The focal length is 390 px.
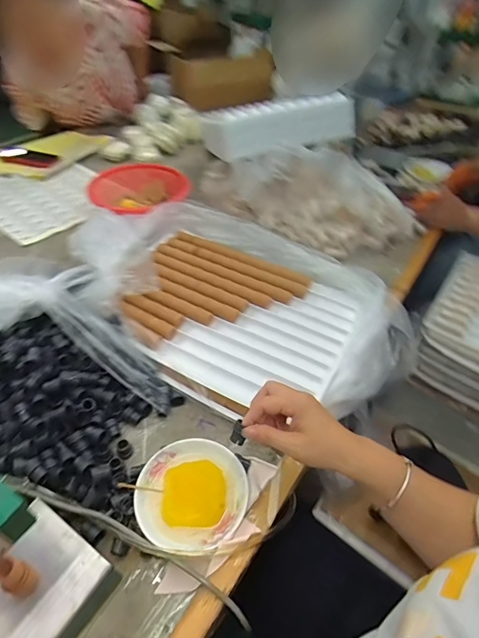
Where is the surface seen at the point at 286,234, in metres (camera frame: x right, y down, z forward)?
(0.110, -0.198, 0.918)

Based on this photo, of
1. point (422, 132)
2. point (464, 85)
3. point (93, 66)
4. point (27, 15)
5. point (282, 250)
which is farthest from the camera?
point (464, 85)

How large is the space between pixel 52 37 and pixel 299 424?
126.3cm

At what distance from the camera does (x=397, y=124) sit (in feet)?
4.279

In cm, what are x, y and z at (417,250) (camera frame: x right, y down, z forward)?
(41.2, -15.9, 90.9)

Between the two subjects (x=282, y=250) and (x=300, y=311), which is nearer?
(x=300, y=311)

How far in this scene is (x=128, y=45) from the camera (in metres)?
1.328

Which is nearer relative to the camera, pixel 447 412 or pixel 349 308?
pixel 349 308

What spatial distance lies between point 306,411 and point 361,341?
26.6cm

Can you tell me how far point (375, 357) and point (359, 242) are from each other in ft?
1.171

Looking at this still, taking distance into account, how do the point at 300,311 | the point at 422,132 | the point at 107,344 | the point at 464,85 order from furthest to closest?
the point at 464,85, the point at 422,132, the point at 300,311, the point at 107,344

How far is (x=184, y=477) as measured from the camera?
48.3 centimetres

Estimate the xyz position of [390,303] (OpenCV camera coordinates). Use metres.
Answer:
(0.271, -0.027, 0.703)

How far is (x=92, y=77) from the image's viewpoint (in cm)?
121.5

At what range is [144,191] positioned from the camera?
100.8 centimetres

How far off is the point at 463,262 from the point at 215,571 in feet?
2.887

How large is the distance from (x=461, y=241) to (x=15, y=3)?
132.6 centimetres

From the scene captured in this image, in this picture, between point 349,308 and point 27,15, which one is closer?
point 349,308

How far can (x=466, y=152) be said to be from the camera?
1309 millimetres

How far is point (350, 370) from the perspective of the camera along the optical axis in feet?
1.927

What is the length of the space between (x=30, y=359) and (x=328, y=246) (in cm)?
62.9

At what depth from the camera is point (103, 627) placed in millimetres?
412

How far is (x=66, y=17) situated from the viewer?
1064 mm
